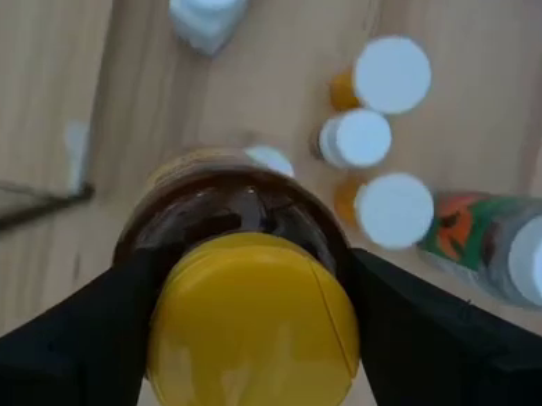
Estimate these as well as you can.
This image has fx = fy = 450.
camera-to-pixel (370, 32) distance: 328 millimetres
pixel (442, 250) distance to camera: 304 millimetres
pixel (492, 133) depth: 351 millimetres
less depth (pixel (344, 259) vs pixel (401, 81)): Pixel (344, 259)
